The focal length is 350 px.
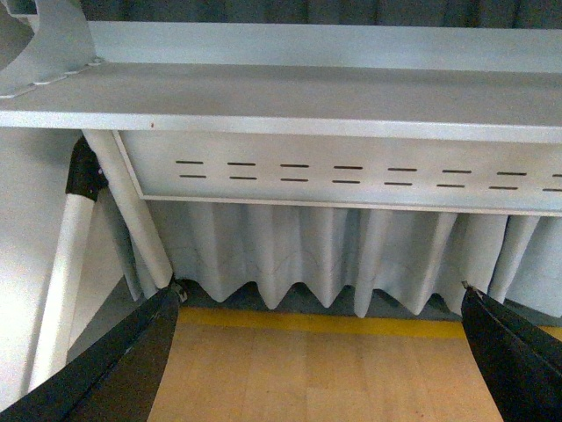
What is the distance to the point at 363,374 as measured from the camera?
0.696 metres

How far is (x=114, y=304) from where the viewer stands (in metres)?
0.710

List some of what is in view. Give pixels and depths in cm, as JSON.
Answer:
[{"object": "bare wooden tabletop", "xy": [315, 388], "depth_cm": 67.3}]

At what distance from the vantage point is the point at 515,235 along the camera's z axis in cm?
65.5

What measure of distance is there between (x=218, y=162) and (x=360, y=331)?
1.590ft

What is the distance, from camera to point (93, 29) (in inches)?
20.52

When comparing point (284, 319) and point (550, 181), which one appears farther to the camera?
point (284, 319)

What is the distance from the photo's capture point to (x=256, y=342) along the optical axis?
0.748 m

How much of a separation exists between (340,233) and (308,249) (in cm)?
7.9

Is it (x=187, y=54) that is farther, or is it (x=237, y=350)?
(x=237, y=350)

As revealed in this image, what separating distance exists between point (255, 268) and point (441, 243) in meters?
0.387

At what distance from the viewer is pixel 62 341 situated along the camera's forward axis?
1.630ft

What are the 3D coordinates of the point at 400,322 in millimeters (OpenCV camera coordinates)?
(271, 239, 788)

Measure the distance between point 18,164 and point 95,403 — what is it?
1.785 feet

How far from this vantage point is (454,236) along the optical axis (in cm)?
70.5

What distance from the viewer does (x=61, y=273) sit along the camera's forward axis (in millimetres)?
509

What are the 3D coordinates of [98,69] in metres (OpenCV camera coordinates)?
(-0.275, -0.221, 0.525)

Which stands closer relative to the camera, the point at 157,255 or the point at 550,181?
the point at 550,181
